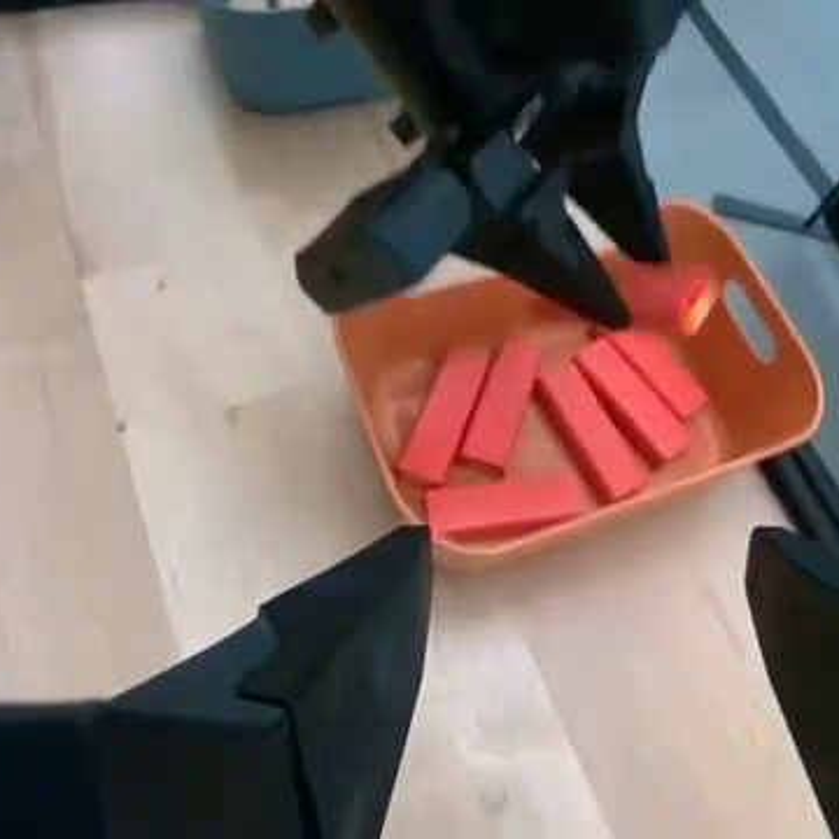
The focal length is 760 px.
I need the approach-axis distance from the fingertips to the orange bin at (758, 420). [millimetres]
267 millimetres
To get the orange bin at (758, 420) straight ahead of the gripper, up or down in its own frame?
Down
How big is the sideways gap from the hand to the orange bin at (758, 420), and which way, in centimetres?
10.8 centimetres to the right
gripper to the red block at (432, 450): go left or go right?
Left
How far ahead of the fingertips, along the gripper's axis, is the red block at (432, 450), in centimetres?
24.1 centimetres
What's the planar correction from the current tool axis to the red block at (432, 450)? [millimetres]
57 millimetres to the left, 85 millimetres down
